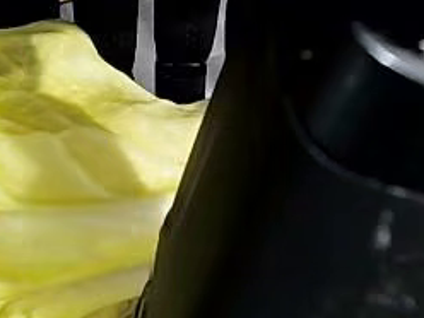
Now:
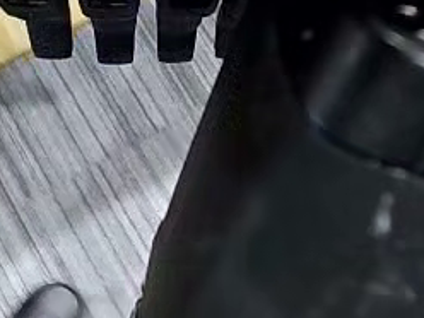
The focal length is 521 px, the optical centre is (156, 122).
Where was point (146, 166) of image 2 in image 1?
out of view
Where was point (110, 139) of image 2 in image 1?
out of view
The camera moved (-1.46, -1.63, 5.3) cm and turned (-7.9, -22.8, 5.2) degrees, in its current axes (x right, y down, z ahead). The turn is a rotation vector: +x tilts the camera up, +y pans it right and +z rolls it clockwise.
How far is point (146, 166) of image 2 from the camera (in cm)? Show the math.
Same point in image 1: out of view, so can't triangulate
Depth ≈ 63.7 cm
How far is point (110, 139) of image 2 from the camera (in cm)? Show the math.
Same point in image 1: out of view, so can't triangulate
Depth ≈ 64.2 cm
